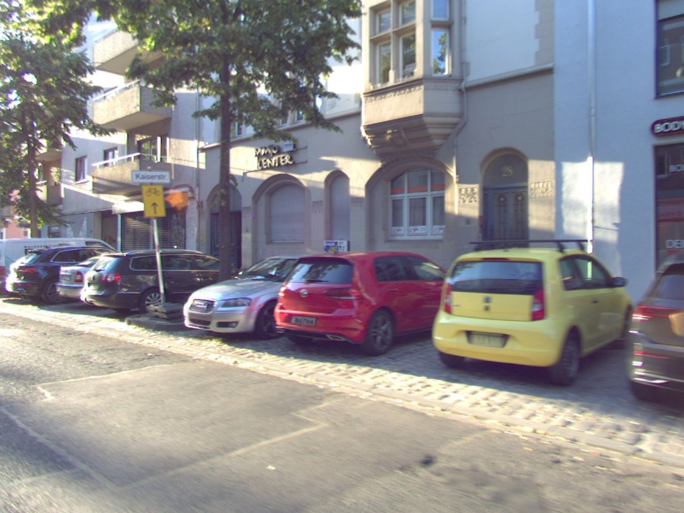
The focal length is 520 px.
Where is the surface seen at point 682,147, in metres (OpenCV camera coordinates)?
(6.56, -2.04, 9.76)

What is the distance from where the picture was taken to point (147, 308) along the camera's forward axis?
12.0m

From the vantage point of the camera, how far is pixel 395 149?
14.2 m

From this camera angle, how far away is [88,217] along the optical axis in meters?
28.7

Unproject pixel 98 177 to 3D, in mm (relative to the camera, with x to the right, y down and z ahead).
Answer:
(-11156, -3569, 24429)

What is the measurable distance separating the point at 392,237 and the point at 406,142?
2808 mm

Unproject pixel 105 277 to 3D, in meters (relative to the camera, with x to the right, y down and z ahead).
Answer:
(-5.15, 0.43, 11.65)

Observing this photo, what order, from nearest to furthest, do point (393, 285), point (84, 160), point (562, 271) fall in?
1. point (562, 271)
2. point (393, 285)
3. point (84, 160)

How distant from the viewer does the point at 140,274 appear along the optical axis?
39.5 ft

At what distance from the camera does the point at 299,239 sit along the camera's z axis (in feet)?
58.5

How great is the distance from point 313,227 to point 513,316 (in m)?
11.6

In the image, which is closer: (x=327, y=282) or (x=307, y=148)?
(x=327, y=282)

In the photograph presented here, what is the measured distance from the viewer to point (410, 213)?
14.9 m

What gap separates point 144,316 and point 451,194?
7.83 metres

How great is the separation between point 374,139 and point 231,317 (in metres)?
7.70

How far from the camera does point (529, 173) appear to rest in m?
11.7

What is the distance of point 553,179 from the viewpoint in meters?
11.4

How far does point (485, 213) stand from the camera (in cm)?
1280

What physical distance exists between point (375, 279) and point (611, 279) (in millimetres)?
3201

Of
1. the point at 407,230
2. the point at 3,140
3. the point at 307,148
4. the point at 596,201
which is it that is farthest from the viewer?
the point at 3,140

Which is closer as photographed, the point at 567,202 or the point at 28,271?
the point at 567,202

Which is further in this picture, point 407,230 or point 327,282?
point 407,230

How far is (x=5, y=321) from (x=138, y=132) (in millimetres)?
14506
